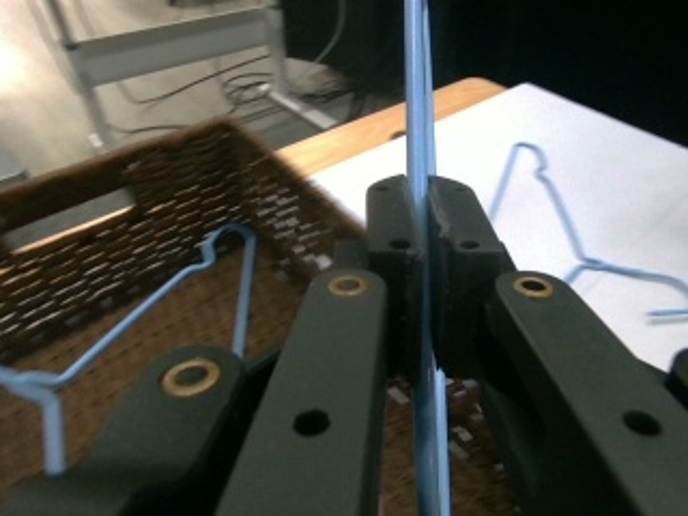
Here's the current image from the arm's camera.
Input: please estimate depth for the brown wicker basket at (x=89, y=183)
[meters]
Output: 0.330 meters
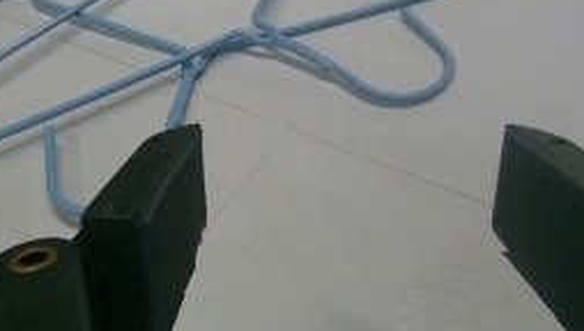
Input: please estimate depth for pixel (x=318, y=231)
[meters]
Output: 0.176 meters
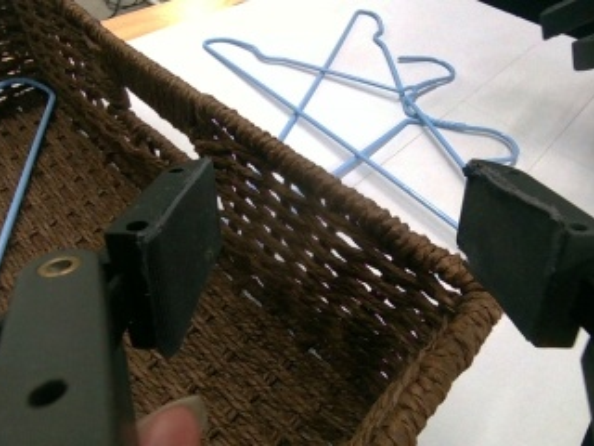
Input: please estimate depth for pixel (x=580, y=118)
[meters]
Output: 0.392 meters
